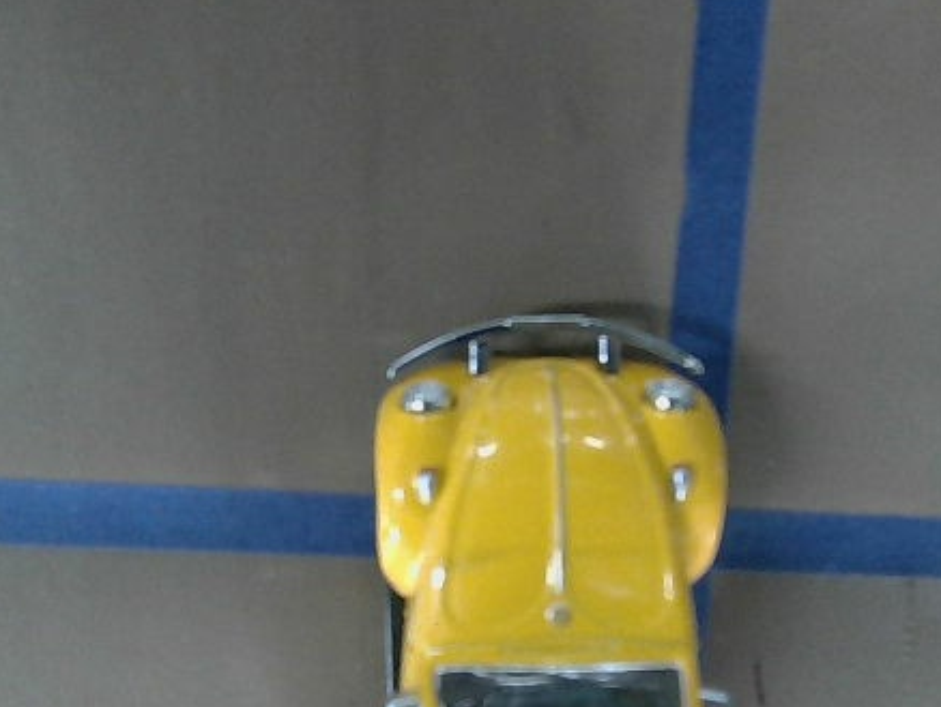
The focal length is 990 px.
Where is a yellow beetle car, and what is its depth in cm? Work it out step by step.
Location: (551, 469)
Edges: (396, 641), (695, 641)
Size in the image = 695 - 396 = 299 px
Actual size ≈ 3.9 cm
Distance from the camera = focal length × actual size / size in the image = 990 × 3.9 / 299 = 12.9 cm
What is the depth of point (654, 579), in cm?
12.8
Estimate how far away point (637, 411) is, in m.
0.133
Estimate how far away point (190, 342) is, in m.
0.150
